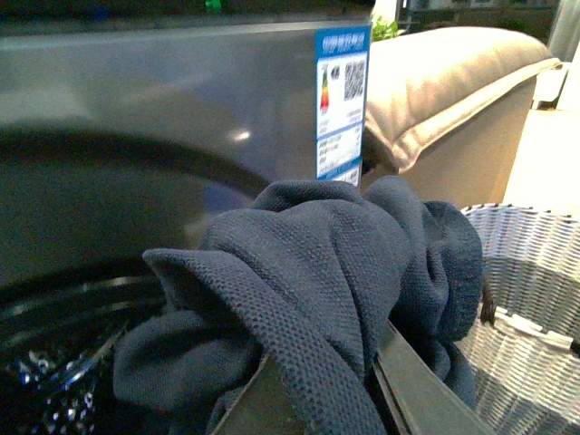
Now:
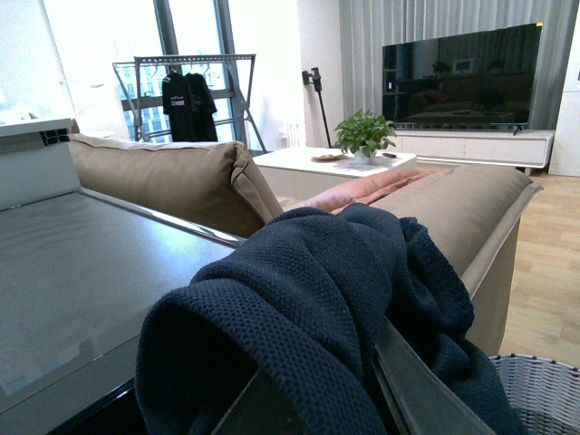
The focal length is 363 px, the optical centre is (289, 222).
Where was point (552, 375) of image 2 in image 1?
[545, 224]
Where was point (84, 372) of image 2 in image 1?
out of view
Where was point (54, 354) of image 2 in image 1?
out of view
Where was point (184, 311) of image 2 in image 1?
on the gripper
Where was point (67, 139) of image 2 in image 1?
out of view
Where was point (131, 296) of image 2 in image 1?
out of view
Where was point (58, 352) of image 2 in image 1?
out of view
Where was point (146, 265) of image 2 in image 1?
out of view
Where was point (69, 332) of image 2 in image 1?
out of view
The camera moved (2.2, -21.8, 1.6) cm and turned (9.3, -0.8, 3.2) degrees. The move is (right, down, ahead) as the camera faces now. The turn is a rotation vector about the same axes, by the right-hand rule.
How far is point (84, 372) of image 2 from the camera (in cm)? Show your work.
Same point in image 1: out of view, so can't triangulate
Estimated depth: about 19.0 cm
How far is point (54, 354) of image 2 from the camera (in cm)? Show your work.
Same point in image 1: out of view, so can't triangulate
Estimated depth: about 20.8 cm
